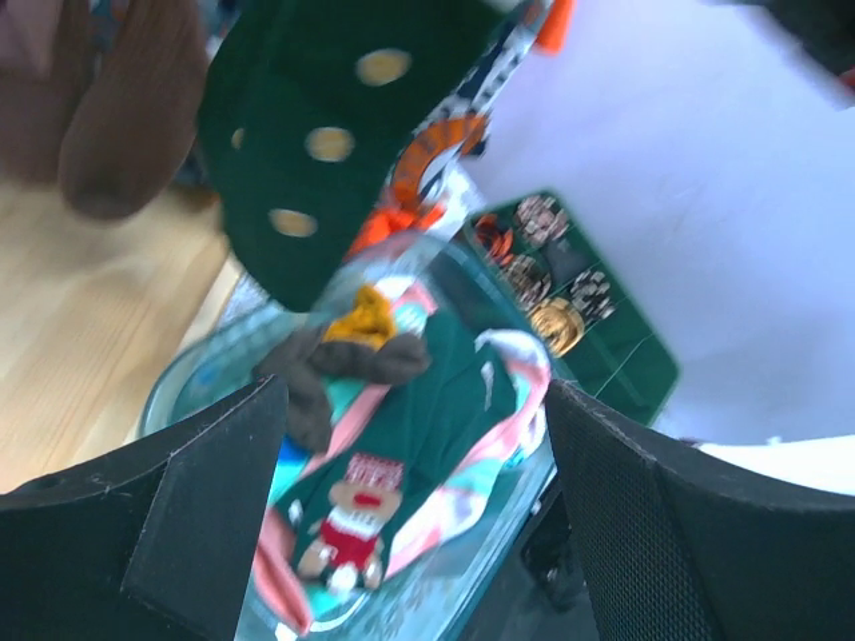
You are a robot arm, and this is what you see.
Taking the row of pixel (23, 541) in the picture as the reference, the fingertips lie above it.
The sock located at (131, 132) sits 267 mm from the gripper's fingertips.
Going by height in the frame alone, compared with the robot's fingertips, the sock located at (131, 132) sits higher.
